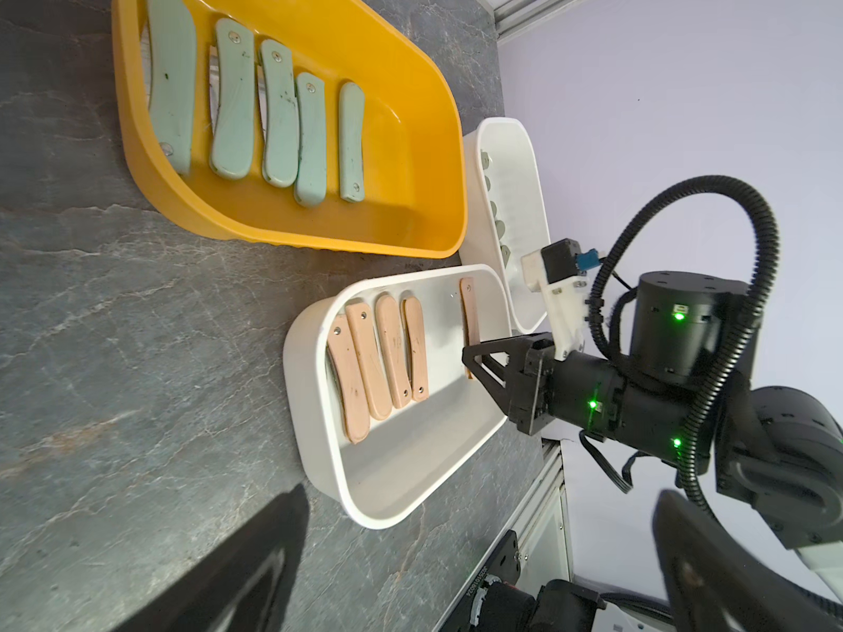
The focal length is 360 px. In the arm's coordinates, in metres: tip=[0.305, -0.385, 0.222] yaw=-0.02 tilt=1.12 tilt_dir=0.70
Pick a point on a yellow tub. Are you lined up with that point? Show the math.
Yellow tub: at (410, 218)
Where the gripper would land if lowered vertically: (172, 441)
Gap right in the image ≈ 0.168 m
Gap up in the image ≈ 0.182 m
Image right, in the arm's axes = (cos(yaw), sin(yaw)) = (cos(-0.02), sin(-0.02)) = (1.000, -0.020)
Image up, in the arm's axes = (-sin(yaw), cos(yaw)) = (0.020, 1.000)
Move = gap right × image right + gap up × image up = 0.168 × (1.000, -0.020) + 0.182 × (0.020, 1.000) = (0.172, 0.179) m
New position = tip + move = (0.305, -0.385) + (0.172, 0.179) = (0.477, -0.206) m
Length of the move = √(0.172² + 0.179²) = 0.248 m
Lined up (within 0.02 m)? 0.248 ≥ 0.02, so no
